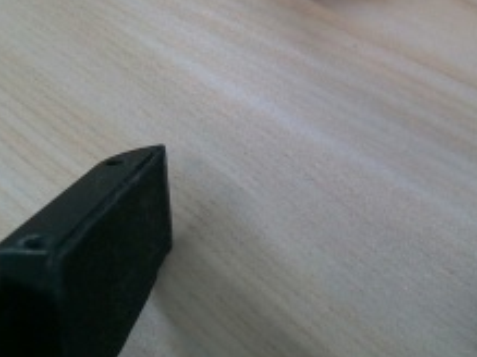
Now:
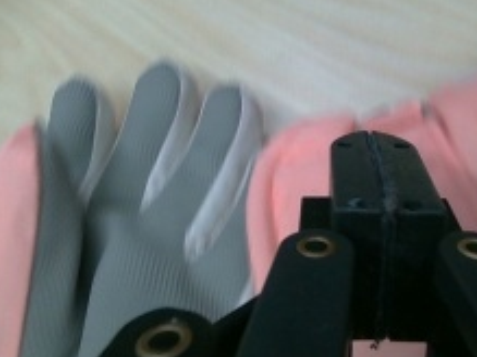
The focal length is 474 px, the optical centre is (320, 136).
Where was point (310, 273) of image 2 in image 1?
on the gripper
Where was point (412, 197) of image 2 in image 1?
on the gripper
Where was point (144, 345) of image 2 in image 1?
on the gripper
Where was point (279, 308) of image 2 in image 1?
on the gripper
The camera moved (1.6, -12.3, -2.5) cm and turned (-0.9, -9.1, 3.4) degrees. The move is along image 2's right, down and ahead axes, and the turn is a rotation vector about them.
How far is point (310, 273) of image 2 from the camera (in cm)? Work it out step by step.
In image 1: it moves with the camera, so can't triangulate
Estimated depth ≈ 6.6 cm
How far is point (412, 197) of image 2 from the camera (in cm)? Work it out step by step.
In image 1: it moves with the camera, so can't triangulate
Estimated depth ≈ 8.3 cm
